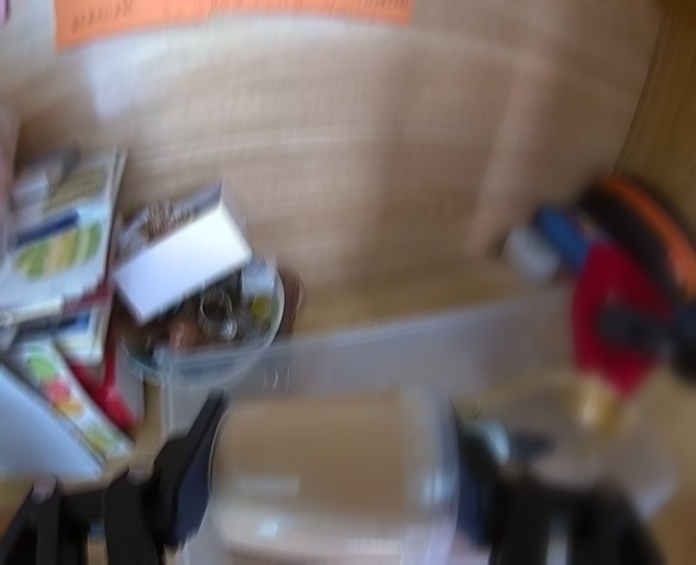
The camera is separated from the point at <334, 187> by 25.2 cm.
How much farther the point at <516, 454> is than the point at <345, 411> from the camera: 7.9 cm.
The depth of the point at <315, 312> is 28.2 cm.
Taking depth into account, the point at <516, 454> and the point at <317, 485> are 15.0 cm apart.
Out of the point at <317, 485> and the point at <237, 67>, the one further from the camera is the point at <237, 67>.
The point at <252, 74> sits 17.7 cm from the camera.
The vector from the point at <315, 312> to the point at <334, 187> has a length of 9.8 cm.
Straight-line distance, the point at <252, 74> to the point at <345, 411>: 18.5 cm.
